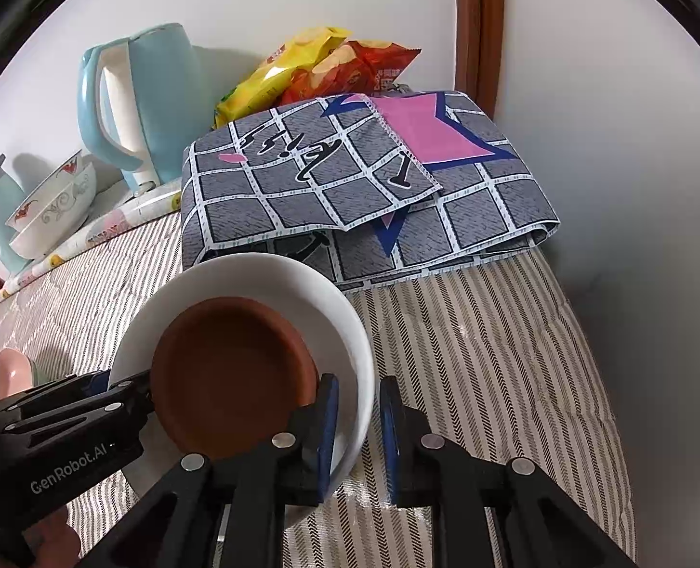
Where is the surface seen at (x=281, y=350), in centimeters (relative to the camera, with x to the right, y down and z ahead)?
(-2.7, 2.6, 11.3)

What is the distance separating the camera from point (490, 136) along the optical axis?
7.88 inches

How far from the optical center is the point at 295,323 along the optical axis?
13.0cm

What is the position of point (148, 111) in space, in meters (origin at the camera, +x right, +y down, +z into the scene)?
(-0.212, -0.186, 0.219)

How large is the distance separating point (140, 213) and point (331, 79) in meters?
0.230

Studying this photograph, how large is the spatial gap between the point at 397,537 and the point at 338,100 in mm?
293

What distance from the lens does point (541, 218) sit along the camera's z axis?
158 mm

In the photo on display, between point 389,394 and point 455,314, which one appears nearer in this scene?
point 389,394

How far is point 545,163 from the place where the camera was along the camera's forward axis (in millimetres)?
298

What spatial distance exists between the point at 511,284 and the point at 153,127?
0.364m

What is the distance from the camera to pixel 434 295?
0.180 metres

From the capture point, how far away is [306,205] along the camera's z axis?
0.604 ft

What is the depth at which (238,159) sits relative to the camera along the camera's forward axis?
20.9 centimetres

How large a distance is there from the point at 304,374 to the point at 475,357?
0.101 meters

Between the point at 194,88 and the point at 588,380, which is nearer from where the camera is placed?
the point at 588,380

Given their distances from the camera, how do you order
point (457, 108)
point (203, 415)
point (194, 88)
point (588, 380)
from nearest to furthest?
point (203, 415) < point (588, 380) < point (457, 108) < point (194, 88)

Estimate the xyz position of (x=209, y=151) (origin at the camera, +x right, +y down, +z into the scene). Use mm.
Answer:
(-117, -112, 210)

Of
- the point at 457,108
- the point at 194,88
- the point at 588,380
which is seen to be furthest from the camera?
the point at 194,88

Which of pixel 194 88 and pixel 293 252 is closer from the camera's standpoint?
pixel 293 252

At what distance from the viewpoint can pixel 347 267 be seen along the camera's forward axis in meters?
0.192

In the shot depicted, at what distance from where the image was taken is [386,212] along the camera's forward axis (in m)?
0.180

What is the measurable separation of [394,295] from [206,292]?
11.1 cm

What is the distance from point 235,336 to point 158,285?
15.3cm
